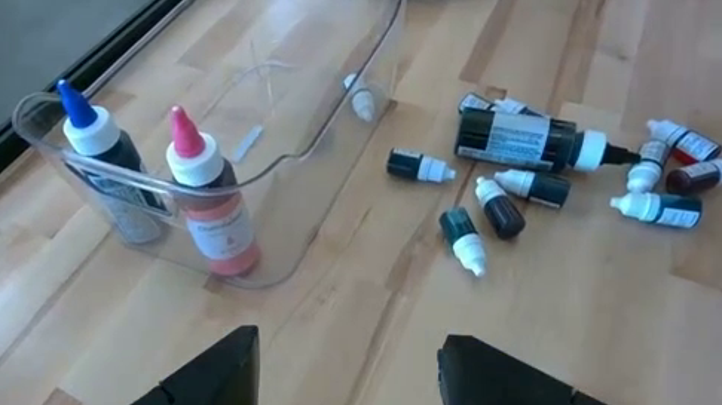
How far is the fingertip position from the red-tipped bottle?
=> about 7.0 in
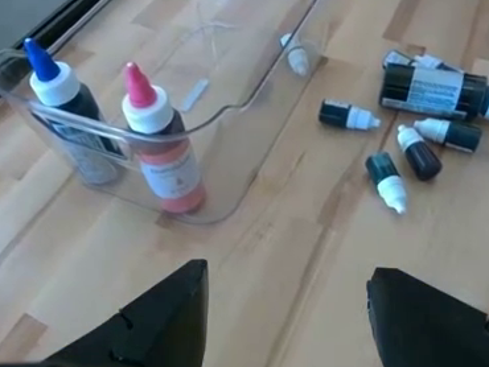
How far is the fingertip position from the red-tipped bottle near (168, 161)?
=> about 7.0 in
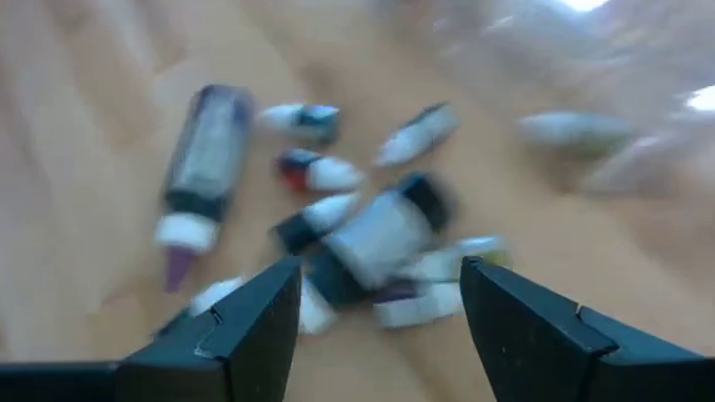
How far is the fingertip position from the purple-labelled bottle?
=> about 5.9 in
